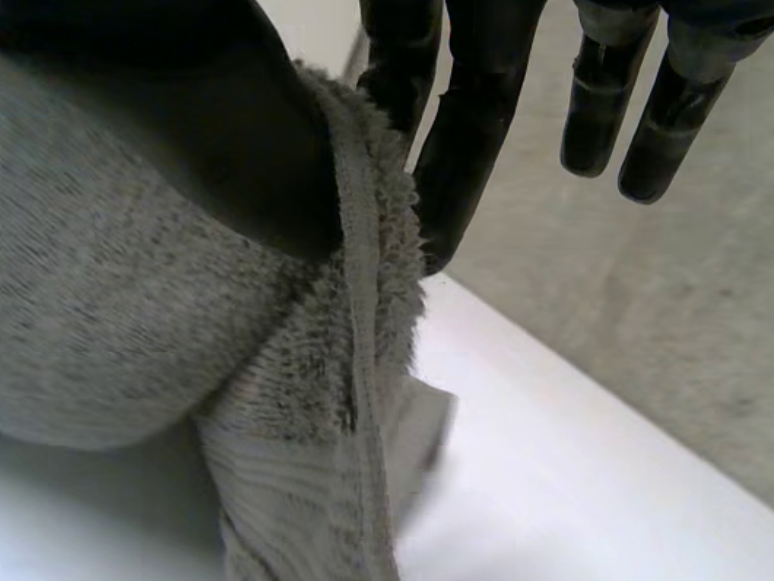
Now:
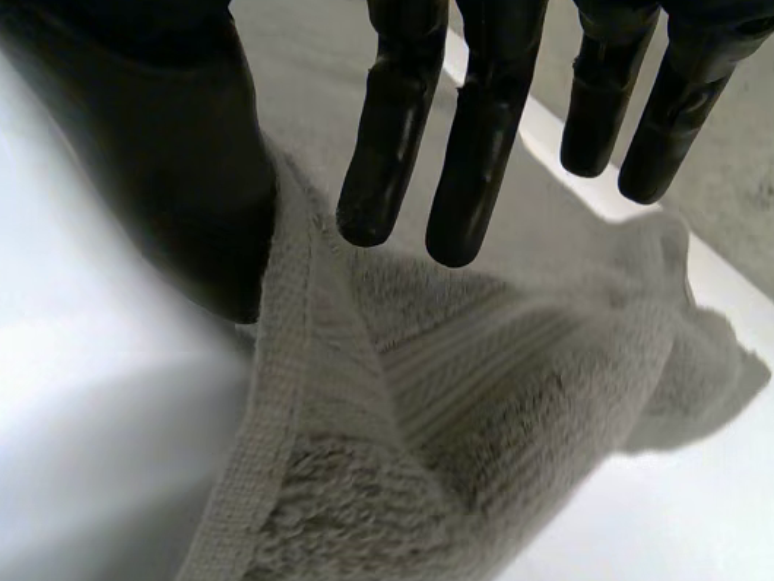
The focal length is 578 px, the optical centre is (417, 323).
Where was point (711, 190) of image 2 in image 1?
[689, 402]
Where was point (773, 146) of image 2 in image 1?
[736, 362]
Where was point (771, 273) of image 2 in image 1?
[763, 480]
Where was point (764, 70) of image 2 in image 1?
[712, 296]
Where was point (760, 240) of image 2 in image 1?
[744, 448]
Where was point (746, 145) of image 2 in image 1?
[712, 361]
